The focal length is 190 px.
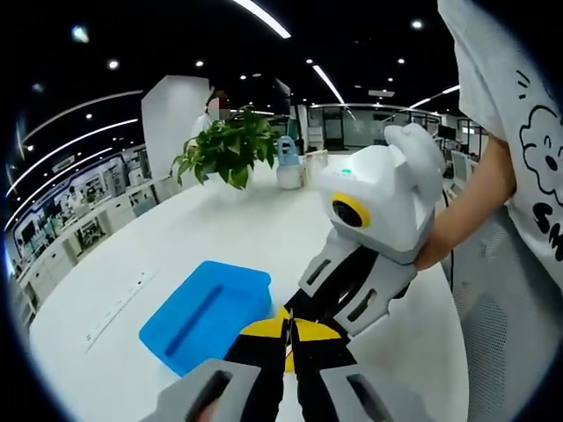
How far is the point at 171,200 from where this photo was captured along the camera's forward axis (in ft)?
2.710

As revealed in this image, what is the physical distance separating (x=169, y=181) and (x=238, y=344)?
10.689 ft

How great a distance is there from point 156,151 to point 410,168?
3443 millimetres

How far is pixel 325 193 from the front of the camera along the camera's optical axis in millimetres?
111

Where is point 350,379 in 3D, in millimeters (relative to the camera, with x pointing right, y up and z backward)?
(22, -55, -47)

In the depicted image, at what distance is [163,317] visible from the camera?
18.0 cm

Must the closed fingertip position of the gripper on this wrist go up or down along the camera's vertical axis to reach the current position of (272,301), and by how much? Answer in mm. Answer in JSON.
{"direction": "down", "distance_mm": 54}

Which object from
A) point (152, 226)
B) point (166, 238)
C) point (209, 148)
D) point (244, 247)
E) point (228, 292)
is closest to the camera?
point (228, 292)

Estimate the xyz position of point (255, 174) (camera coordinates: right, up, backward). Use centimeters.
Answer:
(-20.6, 30.3, -103.5)

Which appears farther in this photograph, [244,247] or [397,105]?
[397,105]

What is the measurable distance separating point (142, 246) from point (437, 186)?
0.658 meters

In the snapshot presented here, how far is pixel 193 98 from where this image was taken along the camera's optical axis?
2.294 metres

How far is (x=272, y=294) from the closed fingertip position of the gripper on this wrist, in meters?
0.166

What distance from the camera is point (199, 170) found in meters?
0.565

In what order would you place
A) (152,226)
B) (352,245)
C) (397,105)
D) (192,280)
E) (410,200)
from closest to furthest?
(410,200) < (352,245) < (192,280) < (152,226) < (397,105)

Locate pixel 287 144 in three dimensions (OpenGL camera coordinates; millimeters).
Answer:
(-14, 308, -649)

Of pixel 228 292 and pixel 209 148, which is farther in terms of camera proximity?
pixel 209 148

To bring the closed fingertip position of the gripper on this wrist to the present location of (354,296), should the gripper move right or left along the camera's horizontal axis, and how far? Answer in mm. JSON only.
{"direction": "right", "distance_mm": 41}

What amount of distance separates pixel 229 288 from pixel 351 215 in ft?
0.810

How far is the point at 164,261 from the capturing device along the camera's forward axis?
1.203ft

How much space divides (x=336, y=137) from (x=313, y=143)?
739mm

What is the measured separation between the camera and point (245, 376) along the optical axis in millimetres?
47

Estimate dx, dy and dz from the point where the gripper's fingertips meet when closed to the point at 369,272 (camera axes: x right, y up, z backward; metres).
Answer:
(0.053, 0.026, -0.006)

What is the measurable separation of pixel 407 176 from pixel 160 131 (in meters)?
3.320

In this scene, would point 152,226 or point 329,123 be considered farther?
point 329,123

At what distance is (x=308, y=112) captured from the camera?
4862mm

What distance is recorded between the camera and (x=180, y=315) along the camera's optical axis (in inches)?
8.18
